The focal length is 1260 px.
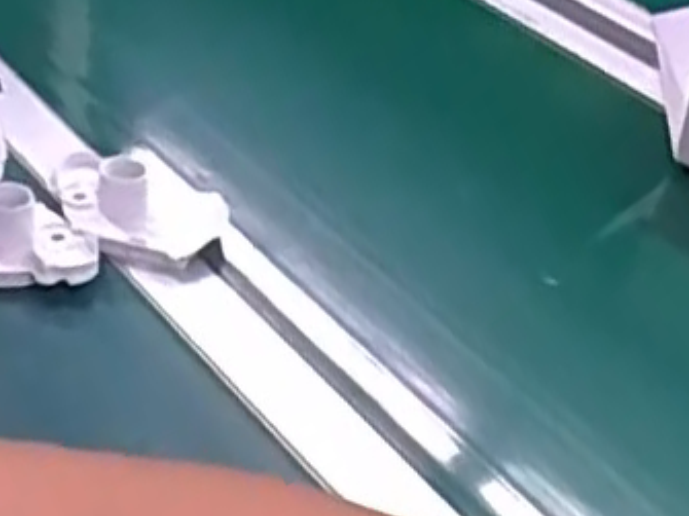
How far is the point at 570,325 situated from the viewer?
2.795 feet

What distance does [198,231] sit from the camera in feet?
2.163

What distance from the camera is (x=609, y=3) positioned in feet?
4.058

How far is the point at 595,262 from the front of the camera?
0.861 metres

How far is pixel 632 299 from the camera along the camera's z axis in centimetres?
83.9

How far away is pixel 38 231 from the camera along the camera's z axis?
635mm

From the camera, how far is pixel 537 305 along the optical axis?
854mm

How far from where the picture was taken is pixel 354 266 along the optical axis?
767mm

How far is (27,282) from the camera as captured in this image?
0.626 meters
